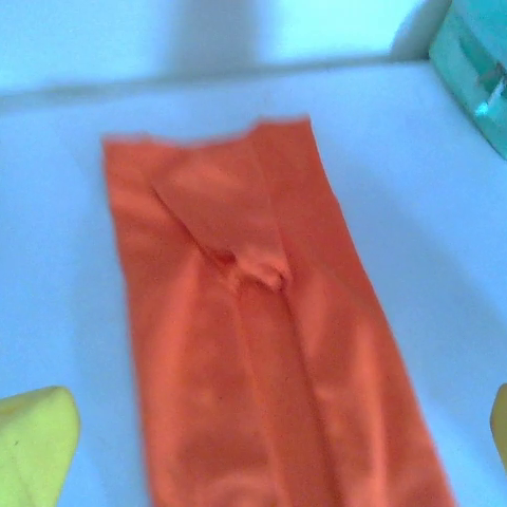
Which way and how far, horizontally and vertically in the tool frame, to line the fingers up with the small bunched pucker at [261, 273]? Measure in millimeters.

left 19 mm, then down 118 mm

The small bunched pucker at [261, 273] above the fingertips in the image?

yes

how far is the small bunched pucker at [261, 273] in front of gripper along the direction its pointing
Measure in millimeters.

282 mm

